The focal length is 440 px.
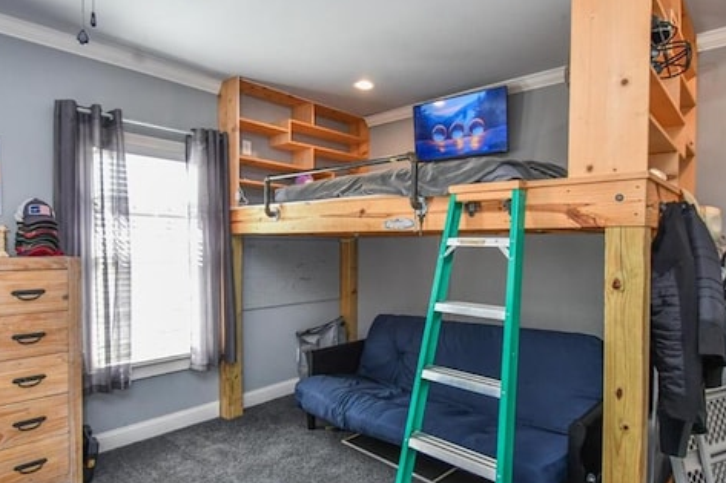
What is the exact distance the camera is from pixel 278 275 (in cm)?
407

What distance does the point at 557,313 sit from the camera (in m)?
3.14

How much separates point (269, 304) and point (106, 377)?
136 cm

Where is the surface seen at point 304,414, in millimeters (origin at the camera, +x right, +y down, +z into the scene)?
(-452, 1393, 3615)

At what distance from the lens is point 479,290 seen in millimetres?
3557

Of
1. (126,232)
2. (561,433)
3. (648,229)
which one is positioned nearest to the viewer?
(648,229)

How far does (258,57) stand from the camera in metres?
3.08

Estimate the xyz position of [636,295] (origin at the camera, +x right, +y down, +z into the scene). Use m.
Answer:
(0.97, 0.19, 1.49)

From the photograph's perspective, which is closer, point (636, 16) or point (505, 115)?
point (636, 16)

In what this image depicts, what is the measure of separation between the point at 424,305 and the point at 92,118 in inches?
111

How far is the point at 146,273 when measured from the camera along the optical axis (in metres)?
3.24

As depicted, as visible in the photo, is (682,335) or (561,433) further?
(561,433)

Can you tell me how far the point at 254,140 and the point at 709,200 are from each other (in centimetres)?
334

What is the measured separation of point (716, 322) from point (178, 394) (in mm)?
3384

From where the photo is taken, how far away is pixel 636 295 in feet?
4.89

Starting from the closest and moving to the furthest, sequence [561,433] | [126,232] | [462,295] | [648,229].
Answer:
[648,229] → [561,433] → [126,232] → [462,295]

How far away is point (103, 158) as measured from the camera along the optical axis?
116 inches

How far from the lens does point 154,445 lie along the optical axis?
3.16 m

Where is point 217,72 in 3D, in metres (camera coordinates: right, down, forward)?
(-1.08, -1.27, 3.41)

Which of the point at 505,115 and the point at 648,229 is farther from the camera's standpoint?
the point at 505,115

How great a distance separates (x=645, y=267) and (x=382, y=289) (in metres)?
2.97

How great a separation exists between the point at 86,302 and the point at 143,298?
0.39 meters

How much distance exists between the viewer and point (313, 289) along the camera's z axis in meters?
4.32
